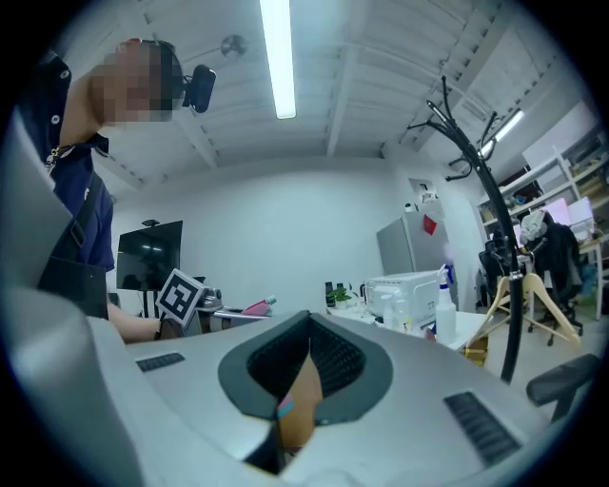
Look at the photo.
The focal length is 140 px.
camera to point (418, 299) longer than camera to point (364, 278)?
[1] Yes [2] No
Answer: [2] No
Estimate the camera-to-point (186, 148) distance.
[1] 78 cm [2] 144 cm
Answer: [2] 144 cm
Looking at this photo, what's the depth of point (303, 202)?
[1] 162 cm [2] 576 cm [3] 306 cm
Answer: [1] 162 cm
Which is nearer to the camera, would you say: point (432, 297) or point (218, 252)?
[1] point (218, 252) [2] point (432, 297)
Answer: [2] point (432, 297)
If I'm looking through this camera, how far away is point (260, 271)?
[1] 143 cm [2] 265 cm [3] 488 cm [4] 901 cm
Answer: [1] 143 cm
